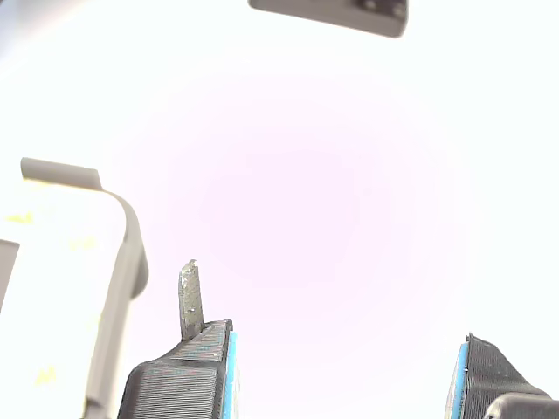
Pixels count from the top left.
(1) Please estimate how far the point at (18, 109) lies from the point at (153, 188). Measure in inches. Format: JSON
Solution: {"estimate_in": 5.1}
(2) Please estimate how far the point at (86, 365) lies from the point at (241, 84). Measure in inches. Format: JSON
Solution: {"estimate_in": 8.7}
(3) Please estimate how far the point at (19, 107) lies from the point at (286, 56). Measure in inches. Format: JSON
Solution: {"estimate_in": 7.9}
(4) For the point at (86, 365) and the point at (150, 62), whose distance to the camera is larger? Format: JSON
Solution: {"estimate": "point at (150, 62)"}
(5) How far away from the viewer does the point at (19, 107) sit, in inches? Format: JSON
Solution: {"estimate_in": 15.1}
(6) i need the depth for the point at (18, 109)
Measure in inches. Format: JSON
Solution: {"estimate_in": 15.1}
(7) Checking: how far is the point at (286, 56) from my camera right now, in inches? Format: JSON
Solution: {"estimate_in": 16.8}
